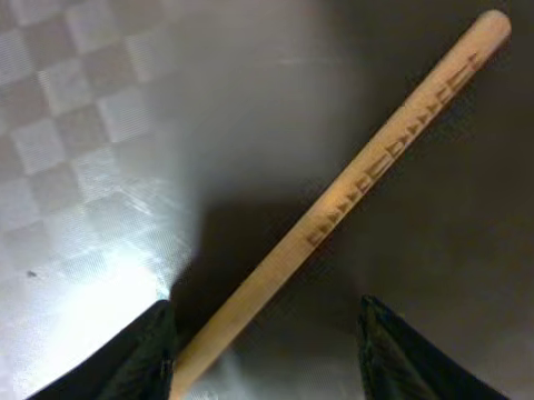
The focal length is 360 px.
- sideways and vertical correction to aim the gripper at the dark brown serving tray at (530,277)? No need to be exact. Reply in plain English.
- Approximately 0.07 m to the right and 0.01 m up.
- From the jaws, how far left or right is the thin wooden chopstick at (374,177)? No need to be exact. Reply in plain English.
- About 0.03 m to the right.
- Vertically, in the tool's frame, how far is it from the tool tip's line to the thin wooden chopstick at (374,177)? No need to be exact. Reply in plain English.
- Jog 0.04 m up.
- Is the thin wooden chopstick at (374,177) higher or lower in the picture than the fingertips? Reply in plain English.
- The thin wooden chopstick at (374,177) is higher in the picture.
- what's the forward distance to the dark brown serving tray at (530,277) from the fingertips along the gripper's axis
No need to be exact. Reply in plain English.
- About 0.01 m.
